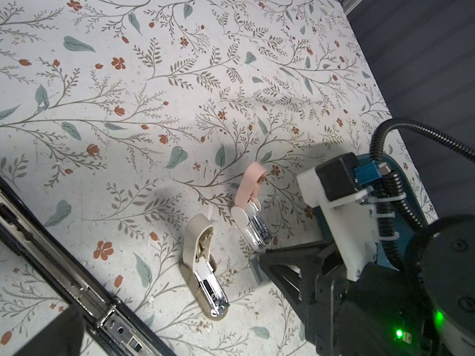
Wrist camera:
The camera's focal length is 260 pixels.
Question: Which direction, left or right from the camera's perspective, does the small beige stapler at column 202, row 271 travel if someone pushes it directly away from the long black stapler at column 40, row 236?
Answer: Right.

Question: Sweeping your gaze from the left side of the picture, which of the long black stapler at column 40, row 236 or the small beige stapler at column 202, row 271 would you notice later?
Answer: The small beige stapler.

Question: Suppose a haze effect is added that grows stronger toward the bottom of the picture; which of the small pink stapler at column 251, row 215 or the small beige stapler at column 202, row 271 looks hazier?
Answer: The small beige stapler.

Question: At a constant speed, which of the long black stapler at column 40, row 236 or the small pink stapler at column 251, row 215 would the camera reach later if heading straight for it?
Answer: The small pink stapler.

